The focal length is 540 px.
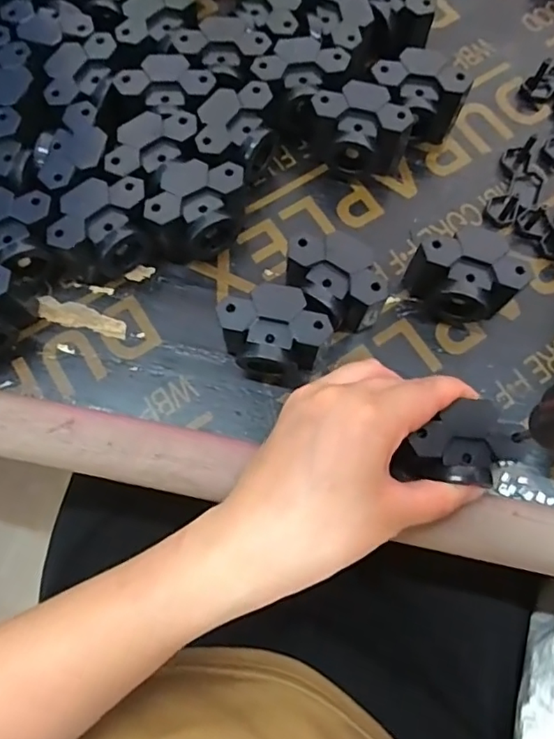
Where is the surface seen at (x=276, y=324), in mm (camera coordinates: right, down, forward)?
(0, -23, 274)

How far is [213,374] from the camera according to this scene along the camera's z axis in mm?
307

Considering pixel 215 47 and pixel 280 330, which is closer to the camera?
pixel 280 330

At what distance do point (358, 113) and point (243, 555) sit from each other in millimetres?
247

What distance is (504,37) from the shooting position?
15.00 inches

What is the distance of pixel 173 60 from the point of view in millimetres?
319

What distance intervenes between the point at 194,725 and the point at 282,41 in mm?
388

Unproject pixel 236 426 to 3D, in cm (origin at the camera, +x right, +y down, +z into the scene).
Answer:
(-2.2, 3.1, 29.8)

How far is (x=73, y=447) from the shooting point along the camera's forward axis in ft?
0.918

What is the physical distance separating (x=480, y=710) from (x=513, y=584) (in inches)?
4.68

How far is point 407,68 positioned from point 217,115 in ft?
0.378

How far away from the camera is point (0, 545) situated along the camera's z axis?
994 millimetres

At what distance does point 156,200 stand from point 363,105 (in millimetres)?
131

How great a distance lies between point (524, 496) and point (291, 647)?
0.180 m

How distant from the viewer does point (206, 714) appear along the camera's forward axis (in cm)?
29.3

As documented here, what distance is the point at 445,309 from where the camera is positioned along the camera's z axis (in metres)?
0.300

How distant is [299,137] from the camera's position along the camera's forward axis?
13.70 inches

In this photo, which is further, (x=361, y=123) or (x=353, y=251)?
(x=361, y=123)

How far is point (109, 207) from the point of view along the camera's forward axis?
0.289m

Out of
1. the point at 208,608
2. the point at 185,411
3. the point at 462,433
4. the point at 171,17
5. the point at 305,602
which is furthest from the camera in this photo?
the point at 305,602

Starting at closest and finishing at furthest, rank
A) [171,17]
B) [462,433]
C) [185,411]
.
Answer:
[462,433]
[185,411]
[171,17]

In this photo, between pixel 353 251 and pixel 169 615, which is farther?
pixel 353 251

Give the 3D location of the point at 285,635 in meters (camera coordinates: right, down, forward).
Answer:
(0.006, 0.176, 0.359)
